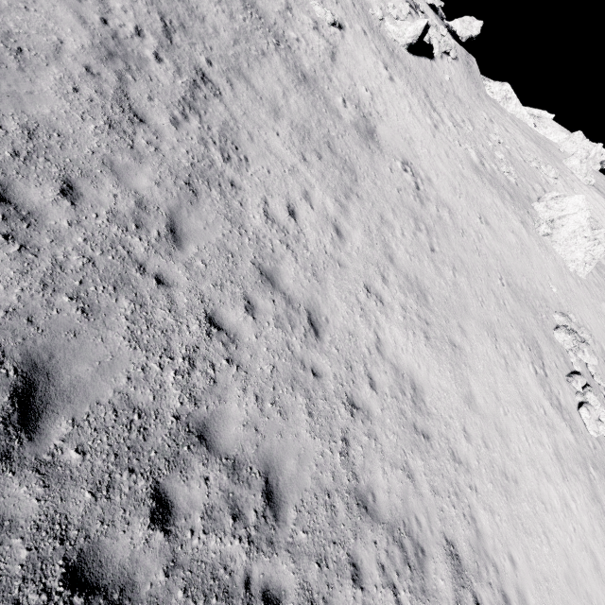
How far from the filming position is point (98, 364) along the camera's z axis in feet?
15.8

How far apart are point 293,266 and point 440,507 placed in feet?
25.0

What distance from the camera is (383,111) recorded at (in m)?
18.2

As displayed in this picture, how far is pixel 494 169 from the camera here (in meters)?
23.6

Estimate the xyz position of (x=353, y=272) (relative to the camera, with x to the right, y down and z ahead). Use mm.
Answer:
(1736, -1022, 10383)

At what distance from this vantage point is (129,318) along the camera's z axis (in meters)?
5.43

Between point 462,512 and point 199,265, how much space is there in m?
9.63

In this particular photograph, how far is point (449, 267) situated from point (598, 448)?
10172 millimetres

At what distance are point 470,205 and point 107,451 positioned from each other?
809 inches

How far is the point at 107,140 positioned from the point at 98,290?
12.6ft

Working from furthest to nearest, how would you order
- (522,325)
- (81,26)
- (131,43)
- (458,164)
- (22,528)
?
(458,164), (522,325), (131,43), (81,26), (22,528)

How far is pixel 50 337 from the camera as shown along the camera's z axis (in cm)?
456

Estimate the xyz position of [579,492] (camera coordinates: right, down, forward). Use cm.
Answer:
(1043, 719, 1141)

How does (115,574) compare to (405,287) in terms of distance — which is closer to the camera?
(115,574)

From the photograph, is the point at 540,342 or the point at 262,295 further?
the point at 540,342

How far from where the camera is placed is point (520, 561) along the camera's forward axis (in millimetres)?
8750

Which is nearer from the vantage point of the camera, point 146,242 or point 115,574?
point 115,574

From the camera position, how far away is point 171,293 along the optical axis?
613 cm

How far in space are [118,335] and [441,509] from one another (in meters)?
8.89

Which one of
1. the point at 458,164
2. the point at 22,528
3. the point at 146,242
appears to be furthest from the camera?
the point at 458,164

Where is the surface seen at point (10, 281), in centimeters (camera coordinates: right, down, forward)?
(-438, -32, 455)

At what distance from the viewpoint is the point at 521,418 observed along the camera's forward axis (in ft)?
38.4

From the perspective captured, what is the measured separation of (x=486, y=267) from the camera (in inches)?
618
